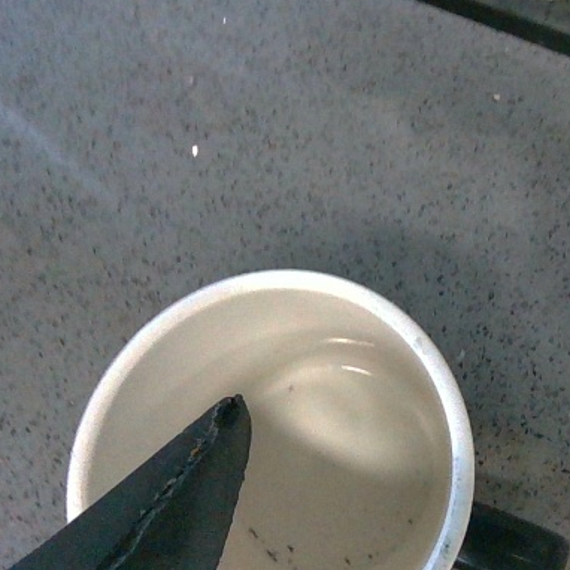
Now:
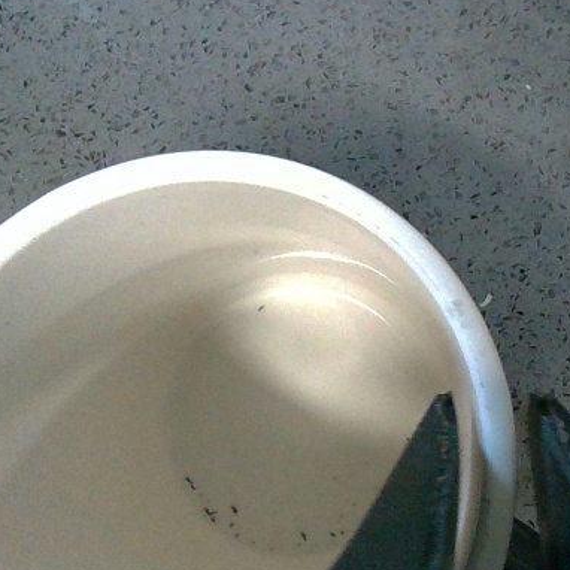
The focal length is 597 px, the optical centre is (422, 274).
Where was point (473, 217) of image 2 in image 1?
[441, 293]
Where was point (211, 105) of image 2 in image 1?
[233, 243]
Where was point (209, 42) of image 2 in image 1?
[226, 198]
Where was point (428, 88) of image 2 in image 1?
[393, 205]
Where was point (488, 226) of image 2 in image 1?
[454, 298]
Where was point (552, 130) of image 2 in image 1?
[490, 219]
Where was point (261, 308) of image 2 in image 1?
[291, 387]
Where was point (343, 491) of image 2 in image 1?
[373, 519]
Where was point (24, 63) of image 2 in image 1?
[92, 235]
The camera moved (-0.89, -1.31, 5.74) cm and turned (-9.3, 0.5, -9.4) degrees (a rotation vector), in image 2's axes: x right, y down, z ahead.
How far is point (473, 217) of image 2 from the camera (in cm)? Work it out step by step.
Match in image 1: (441, 293)
Lens distortion: small
Corrected for the turn = (441, 293) rotated by (9.3, -0.5, 9.4) degrees = (441, 199)
Disparity in x = 441 − 473 = -32 px
Pixels from centre = 441 − 422 = 19 px
Depth = (focal length × move right − pixels from centre × move ahead) ÷ disparity = (597 × (-0.89) − 19 × 5.74) ÷ (-32) = (-531.33 − 109.06) ÷ (-32) = -640.39 ÷ (-32) = 20.0 cm
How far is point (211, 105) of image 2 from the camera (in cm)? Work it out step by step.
Match in image 1: (233, 243)
Lens distortion: small
Corrected for the turn = (233, 243) rotated by (9.3, -0.5, 9.4) degrees = (238, 112)
Disparity in x = 238 − 211 = 27 px
Pixels from centre = 238 − 422 = -184 px
Depth = (focal length × move right − pixels from centre × move ahead) ÷ disparity = (597 × (-0.89) − (-184) × 5.74) ÷ 27 = (-531.33 − (-1056.16)) ÷ 27 = 524.83 ÷ 27 = 19.4 cm
